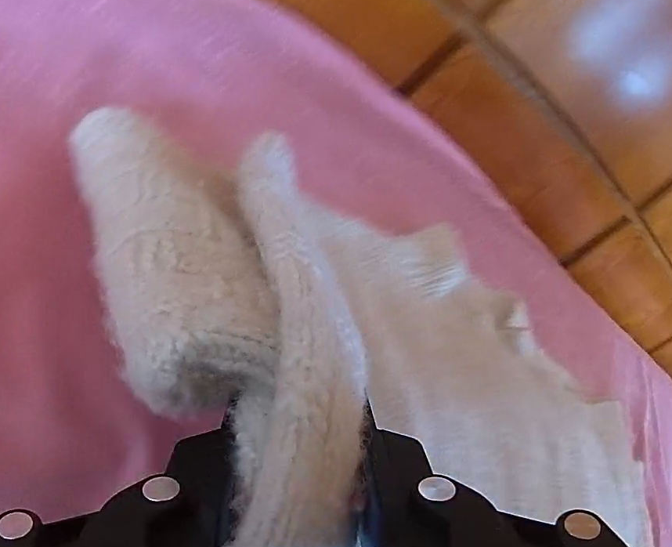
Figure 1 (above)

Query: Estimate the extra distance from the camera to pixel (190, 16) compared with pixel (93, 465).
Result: 0.211 m
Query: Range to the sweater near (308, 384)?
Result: 0.095 m
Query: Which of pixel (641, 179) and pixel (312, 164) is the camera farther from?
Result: pixel (641, 179)
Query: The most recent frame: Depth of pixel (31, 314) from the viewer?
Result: 0.141 m
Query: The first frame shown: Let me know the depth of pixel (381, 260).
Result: 0.290 m
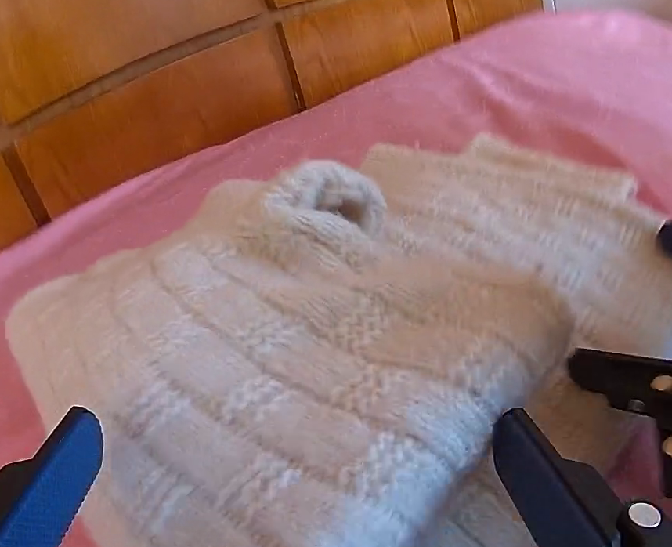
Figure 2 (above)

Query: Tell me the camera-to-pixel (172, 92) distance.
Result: 0.558 m
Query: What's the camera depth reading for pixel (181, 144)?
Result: 0.592 m
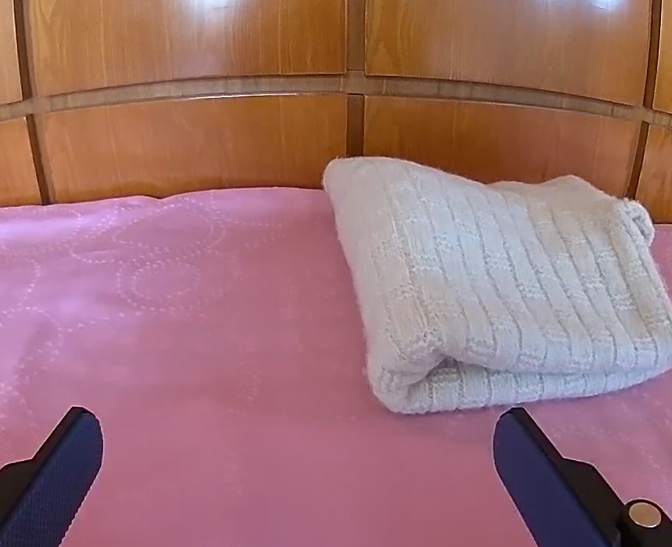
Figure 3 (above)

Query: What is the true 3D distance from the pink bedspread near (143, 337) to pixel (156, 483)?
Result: 0.124 m
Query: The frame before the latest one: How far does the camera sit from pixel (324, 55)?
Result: 0.676 m
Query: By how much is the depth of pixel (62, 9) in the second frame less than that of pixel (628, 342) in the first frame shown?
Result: 0.317 m
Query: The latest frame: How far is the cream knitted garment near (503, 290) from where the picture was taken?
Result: 0.301 m
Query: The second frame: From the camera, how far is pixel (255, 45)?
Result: 0.604 m
